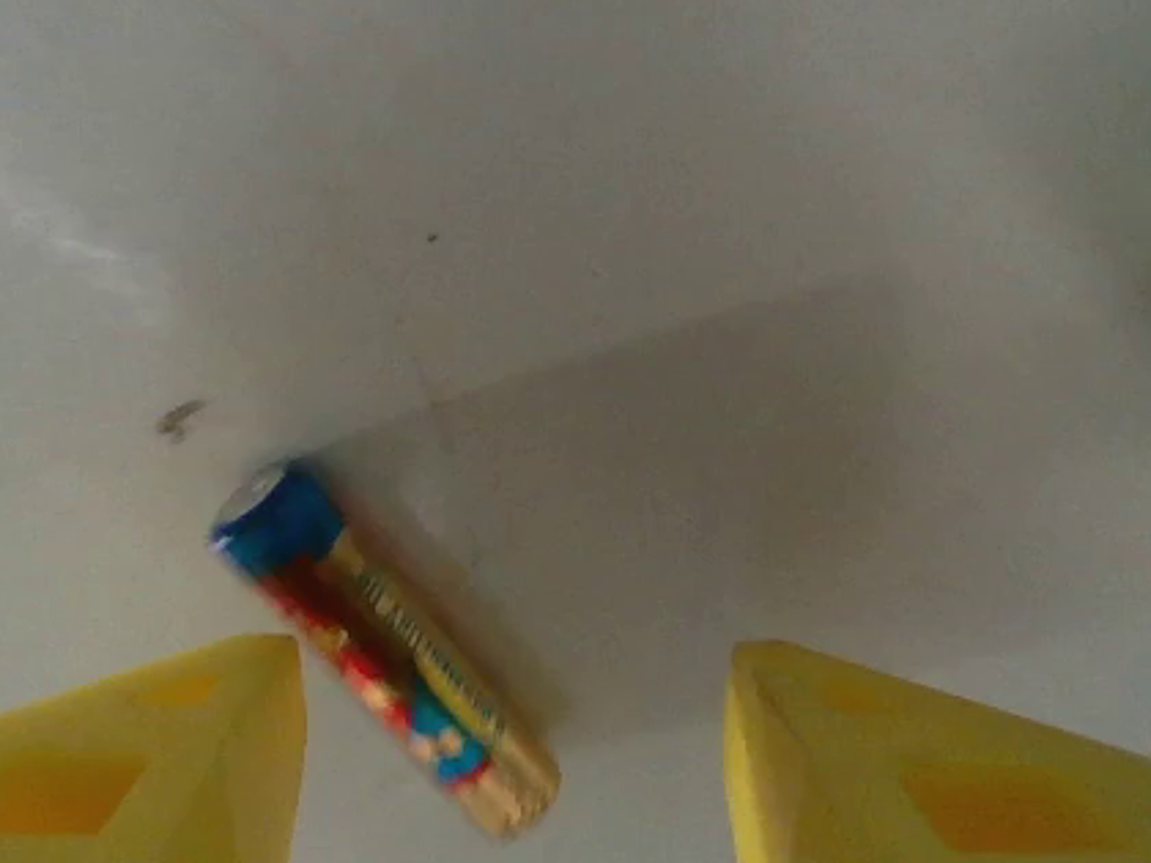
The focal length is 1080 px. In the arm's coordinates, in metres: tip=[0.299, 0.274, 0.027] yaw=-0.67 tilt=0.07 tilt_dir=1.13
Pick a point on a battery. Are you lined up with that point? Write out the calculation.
Battery: pixel (387, 650)
Going straight down, the gripper lands at: (515, 617)
Offset right in the image ~ -0.011 m
Offset up in the image ~ 0.003 m
Image right, in the arm's axes = (cos(yaw), sin(yaw)) = (cos(-0.67), sin(-0.67)) = (0.784, -0.621)
Image up, in the arm's axes = (-sin(yaw), cos(yaw)) = (0.621, 0.784)
Move = offset right * image right + offset up * image up = -0.011 * (0.784, -0.621) + 0.003 * (0.621, 0.784) = (-0.007, 0.009) m
Goal = tip + move = (0.299, 0.274) + (-0.007, 0.009) = (0.292, 0.283) m
Distance to move = sqrt((-0.007)**2 + 0.009**2) = 0.011 m
Lined up (within 0.02 m)? 0.011 < 0.02, so yes
